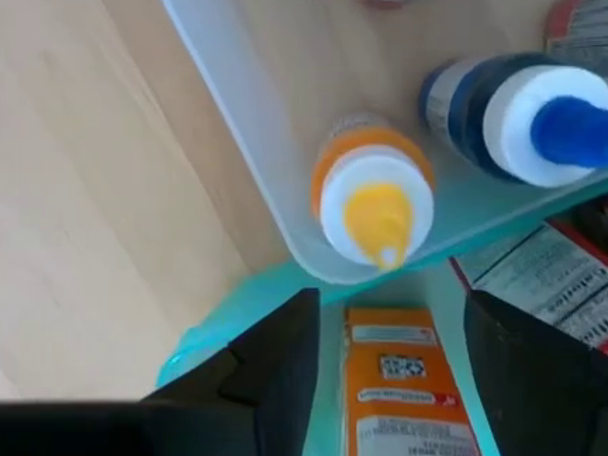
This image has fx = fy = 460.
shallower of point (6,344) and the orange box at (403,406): the orange box at (403,406)
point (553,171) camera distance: 4.0 inches
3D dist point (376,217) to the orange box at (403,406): 2.9 inches
